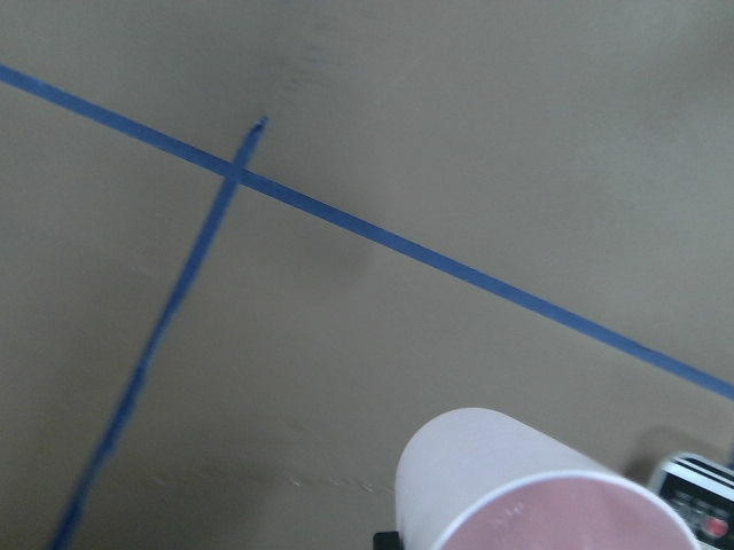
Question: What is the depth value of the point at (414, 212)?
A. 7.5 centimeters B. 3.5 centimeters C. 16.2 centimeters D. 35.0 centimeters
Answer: D

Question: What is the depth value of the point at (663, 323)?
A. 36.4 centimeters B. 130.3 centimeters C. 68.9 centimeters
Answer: A

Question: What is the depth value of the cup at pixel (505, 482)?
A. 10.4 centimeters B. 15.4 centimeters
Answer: B

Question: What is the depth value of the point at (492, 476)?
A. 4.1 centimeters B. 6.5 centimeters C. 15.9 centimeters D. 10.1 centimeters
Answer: C

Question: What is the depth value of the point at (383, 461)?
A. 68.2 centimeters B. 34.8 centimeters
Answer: B

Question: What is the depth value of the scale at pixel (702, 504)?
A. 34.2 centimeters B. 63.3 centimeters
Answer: A

